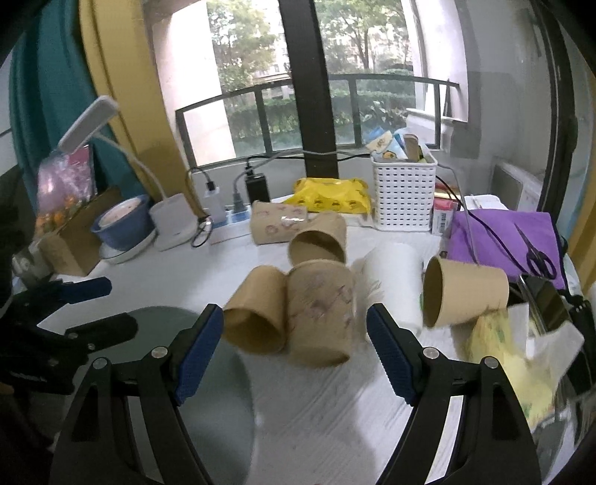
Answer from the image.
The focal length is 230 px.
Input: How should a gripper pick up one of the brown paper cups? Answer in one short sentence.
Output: Grip it gently around the sides so the paper doesn't get crushed.
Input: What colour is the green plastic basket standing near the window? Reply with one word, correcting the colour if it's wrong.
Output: White
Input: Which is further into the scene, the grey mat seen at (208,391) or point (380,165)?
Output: point (380,165)
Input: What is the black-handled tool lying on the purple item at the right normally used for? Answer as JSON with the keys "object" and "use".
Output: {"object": "scissors", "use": "cutting things such as paper or cloth"}
